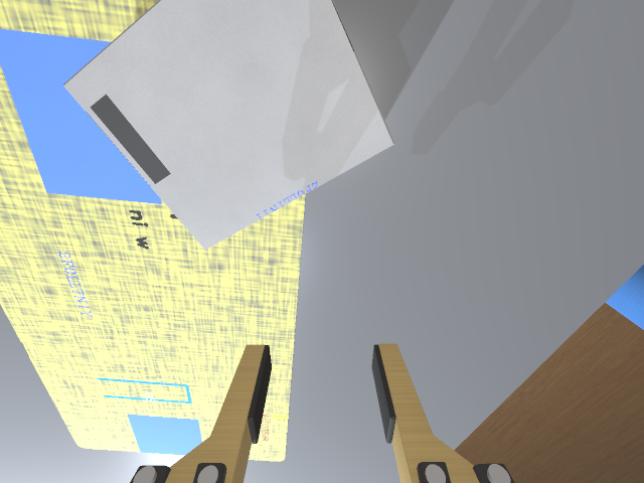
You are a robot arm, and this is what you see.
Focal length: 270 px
(1) In terms of depth, which comes first from the camera: the surface at (6,20) or the surface at (136,79)?
Solution: the surface at (136,79)
(2) How far is the surface at (348,386) beyond the box at (233,106) as seen from the camera (cm)?
Solution: 15.5 centimeters
(3) What distance separates the surface at (43,6) from the camera (cm)?
Solution: 14.1 centimeters
(4) Depth reading at the surface at (135,8) (cm)?
Solution: 14.0 centimeters
(5) Distance from camera to the surface at (33,11): does it exceed 8 centimeters? True or false?
Solution: true
